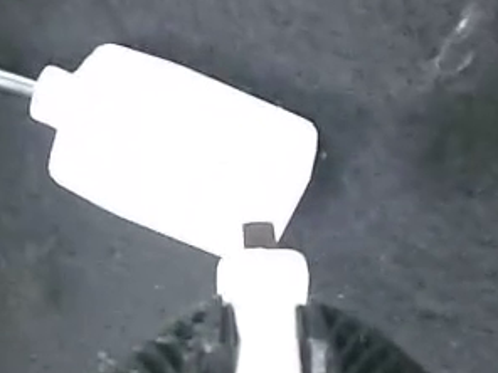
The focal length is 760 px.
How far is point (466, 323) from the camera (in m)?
0.192
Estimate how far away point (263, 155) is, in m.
0.147
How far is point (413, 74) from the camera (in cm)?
15.3
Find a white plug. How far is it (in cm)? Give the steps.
Position in the image: (194, 160)
Edge pixels: (33, 93), (298, 201)
Size in pixels = sqrt((298 - 33)^2 + (201 - 93)^2) = 286 px
Real size: about 5.7 cm
Depth = focal length * real size / size in pixels = 760 * 5.7 / 286 = 15.1 cm
